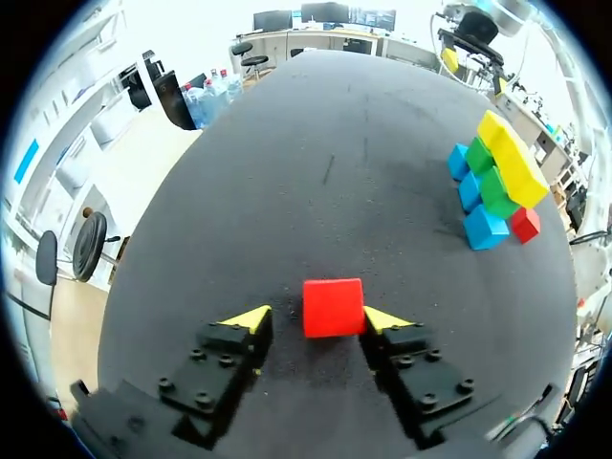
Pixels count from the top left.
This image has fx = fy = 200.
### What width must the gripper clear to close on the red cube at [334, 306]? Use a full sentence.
From the image, the width of the red cube at [334, 306] is estimated at 32 millimetres.

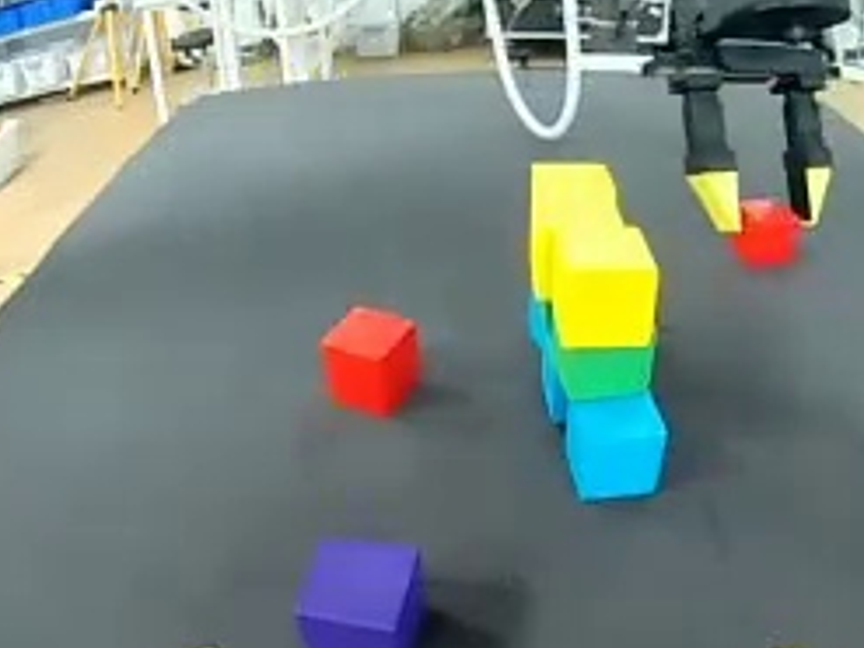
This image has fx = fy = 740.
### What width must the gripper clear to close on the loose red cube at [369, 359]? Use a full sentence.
From the image, the width of the loose red cube at [369, 359] is estimated at 41 millimetres.

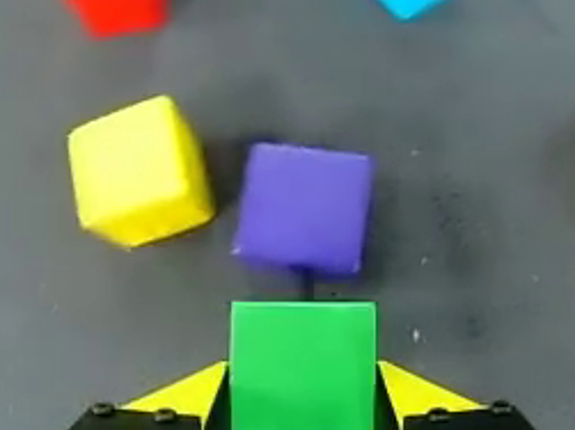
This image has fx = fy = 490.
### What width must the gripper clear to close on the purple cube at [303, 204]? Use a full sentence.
From the image, the width of the purple cube at [303, 204] is estimated at 30 millimetres.

